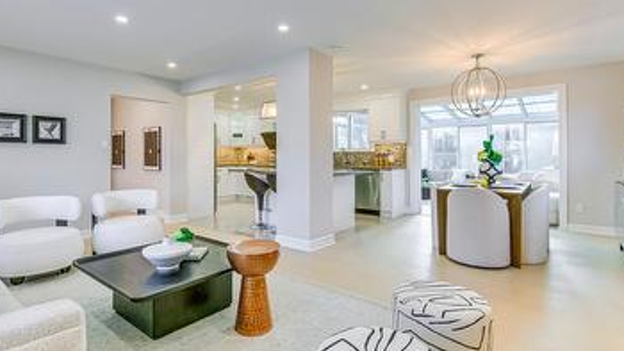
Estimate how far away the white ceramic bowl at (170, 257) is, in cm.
227.5
